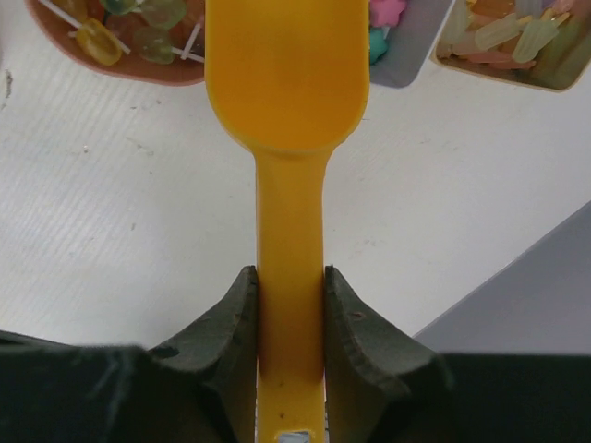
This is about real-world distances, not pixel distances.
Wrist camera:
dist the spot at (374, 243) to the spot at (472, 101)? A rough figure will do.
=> roughly 15cm
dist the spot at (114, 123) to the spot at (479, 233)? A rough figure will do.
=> roughly 36cm
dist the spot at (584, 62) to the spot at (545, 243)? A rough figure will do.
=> roughly 27cm
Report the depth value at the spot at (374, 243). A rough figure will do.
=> roughly 39cm
